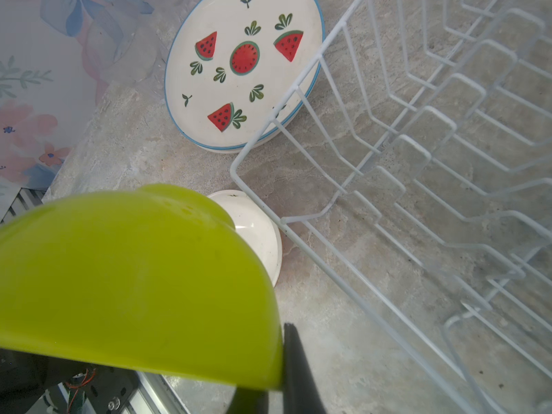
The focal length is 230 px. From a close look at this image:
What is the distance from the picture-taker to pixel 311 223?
0.861ft

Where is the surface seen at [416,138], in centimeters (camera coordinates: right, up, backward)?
(14.7, 6.7, -24.3)

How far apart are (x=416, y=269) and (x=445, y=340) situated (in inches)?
2.28

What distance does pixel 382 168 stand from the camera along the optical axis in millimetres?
245

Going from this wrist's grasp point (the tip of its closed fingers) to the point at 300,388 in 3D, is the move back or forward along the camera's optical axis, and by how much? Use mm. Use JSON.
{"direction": "back", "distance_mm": 32}

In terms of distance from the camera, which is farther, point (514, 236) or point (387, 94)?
point (387, 94)

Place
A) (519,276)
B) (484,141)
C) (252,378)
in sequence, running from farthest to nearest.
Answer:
(484,141) → (519,276) → (252,378)

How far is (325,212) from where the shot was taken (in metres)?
0.257

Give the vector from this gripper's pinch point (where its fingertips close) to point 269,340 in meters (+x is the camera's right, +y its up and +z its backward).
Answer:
(0.000, 0.012, 0.022)

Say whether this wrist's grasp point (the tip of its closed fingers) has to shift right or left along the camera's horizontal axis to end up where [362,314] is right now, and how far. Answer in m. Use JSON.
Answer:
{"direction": "right", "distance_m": 0.090}

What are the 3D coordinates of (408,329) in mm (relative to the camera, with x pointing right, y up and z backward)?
(128, -111, -223)

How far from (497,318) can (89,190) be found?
54.1 cm

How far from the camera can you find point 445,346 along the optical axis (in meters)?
0.213

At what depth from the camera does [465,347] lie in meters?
0.208

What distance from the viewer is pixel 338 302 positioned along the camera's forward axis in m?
0.244

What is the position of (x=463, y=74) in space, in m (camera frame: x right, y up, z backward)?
(0.191, 0.126, -0.237)

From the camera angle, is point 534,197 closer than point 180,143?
Yes

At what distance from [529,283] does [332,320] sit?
17.2 centimetres

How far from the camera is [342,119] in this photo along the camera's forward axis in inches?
10.56

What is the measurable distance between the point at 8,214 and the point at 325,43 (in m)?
0.626

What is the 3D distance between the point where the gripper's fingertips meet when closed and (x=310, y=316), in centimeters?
17.2

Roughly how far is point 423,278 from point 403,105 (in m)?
0.159

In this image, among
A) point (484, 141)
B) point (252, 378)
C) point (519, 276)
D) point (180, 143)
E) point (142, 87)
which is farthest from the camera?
point (142, 87)

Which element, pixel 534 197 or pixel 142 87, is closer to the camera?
pixel 534 197

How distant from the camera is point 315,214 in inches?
10.24

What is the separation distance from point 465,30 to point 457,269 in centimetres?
22.9

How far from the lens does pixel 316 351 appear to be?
244 mm
